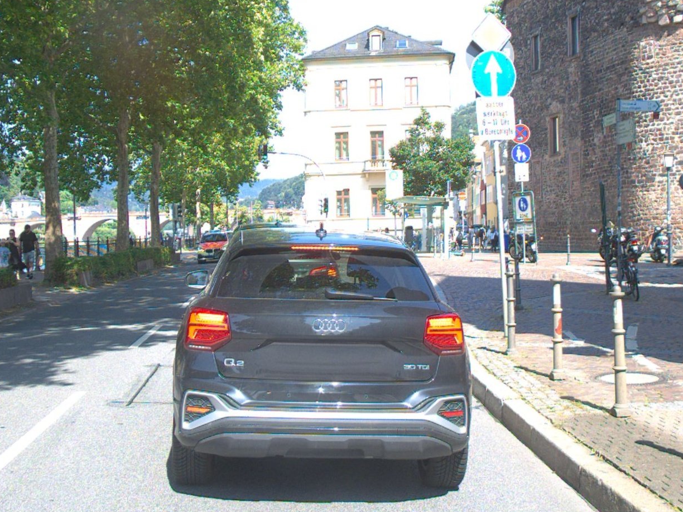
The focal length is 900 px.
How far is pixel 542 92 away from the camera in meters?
50.6

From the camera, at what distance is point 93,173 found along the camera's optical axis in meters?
48.3

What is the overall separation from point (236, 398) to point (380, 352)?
842 millimetres

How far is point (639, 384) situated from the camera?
782cm

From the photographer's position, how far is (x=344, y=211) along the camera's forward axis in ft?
227

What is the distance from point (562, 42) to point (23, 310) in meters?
36.5

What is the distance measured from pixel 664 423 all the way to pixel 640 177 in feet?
120

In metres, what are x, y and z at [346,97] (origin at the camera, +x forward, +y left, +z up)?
(68.92, -0.34, 11.57)

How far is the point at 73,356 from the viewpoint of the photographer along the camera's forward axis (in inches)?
435

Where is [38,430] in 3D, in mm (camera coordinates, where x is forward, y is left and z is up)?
(6941, 2355, -1296)

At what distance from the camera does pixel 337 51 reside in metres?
69.5

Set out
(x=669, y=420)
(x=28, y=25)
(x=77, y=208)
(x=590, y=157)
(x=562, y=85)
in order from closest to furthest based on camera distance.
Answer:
(x=669, y=420) → (x=28, y=25) → (x=77, y=208) → (x=590, y=157) → (x=562, y=85)

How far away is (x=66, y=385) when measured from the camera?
891cm

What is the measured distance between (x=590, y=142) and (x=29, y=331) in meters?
35.5

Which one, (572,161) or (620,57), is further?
(572,161)

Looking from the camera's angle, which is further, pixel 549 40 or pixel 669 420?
pixel 549 40

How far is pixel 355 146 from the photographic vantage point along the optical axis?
6889cm

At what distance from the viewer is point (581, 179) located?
4626cm

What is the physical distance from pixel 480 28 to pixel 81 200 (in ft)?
143

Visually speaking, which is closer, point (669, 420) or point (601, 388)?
point (669, 420)

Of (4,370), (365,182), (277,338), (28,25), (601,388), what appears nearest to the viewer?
(277,338)

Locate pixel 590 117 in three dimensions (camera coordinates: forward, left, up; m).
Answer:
(45.10, -12.30, 6.54)

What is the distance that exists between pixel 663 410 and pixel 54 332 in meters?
10.1
